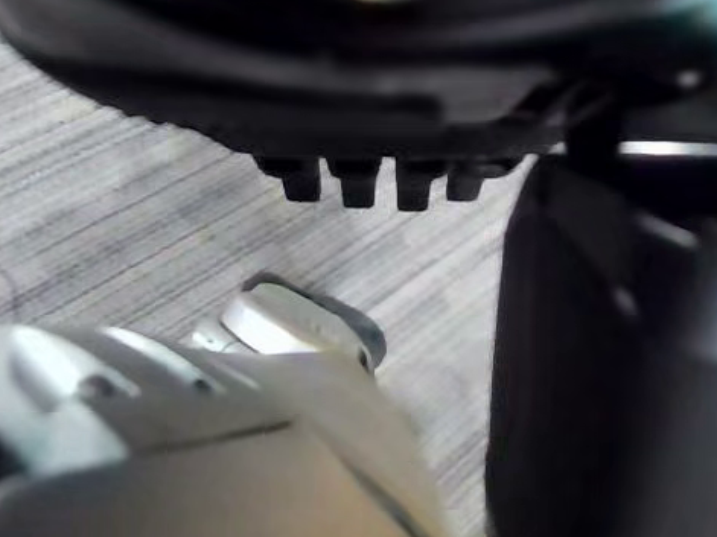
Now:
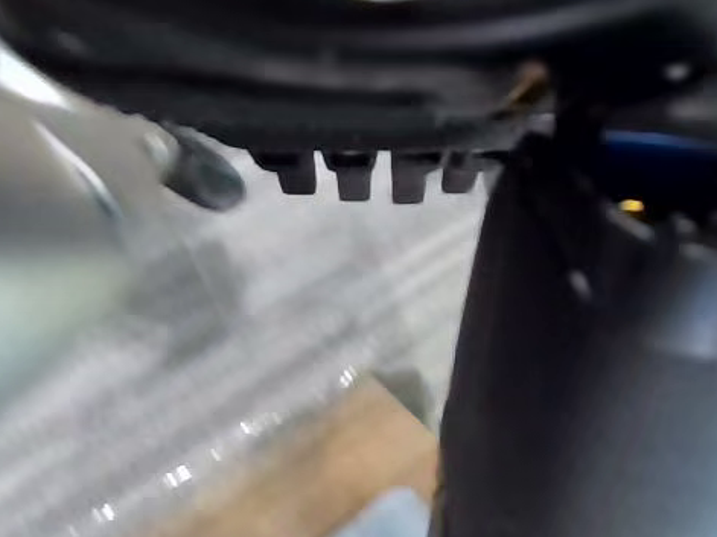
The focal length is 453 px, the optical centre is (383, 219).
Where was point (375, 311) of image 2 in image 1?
hidden
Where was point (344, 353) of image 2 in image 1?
hidden
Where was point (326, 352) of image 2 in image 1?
hidden
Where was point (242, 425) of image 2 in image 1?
out of view
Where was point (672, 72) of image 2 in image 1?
on the gripper
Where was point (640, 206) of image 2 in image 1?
moved
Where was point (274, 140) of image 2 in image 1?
on the gripper
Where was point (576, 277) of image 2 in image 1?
on the gripper
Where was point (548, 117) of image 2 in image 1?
on the gripper
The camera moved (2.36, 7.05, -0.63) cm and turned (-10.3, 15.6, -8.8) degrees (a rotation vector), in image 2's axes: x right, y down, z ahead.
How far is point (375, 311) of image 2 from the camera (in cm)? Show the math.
Same point in image 1: hidden, so can't triangulate
Depth by eye ≈ 78.8 cm
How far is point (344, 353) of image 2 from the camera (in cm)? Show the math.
Same point in image 1: hidden, so can't triangulate
Depth by eye ≈ 78.0 cm
